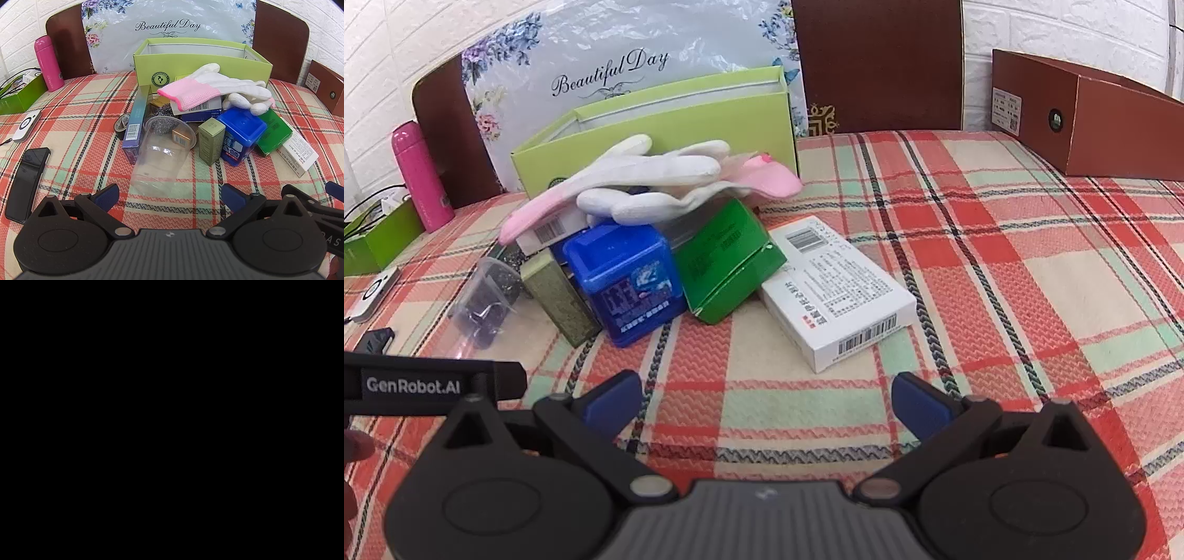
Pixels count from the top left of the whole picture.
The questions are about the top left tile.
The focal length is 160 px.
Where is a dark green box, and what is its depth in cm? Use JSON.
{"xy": [273, 131], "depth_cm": 20.1}
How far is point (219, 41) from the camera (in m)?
0.34
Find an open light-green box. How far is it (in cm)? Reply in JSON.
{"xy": [193, 64], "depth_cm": 26.3}
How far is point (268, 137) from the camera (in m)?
0.20
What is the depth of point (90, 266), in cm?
3.7
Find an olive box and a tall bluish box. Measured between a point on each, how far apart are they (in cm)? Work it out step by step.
Olive box: at (210, 140), depth ≈ 16.7 cm
Tall bluish box: at (134, 126), depth ≈ 20.5 cm
Offset across the image ≈ 9.2 cm
Depth offset = 20.5 - 16.7 = 3.8 cm
Total distance = √(offset across the image² + depth offset²) = √(9.2² + 3.8²) = 10.0 cm
